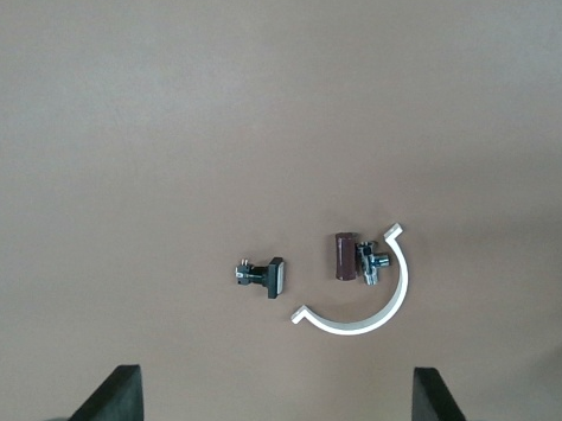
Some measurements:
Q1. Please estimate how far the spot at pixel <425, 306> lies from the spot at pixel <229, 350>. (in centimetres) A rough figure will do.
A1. 29

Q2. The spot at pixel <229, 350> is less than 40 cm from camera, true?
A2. no

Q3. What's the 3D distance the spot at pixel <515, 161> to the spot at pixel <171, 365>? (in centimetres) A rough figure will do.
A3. 57

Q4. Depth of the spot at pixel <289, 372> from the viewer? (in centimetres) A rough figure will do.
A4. 68

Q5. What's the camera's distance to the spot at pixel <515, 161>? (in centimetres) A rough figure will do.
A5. 60

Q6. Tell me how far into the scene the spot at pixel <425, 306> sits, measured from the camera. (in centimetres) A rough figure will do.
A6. 64

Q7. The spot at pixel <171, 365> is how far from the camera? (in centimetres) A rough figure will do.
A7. 69

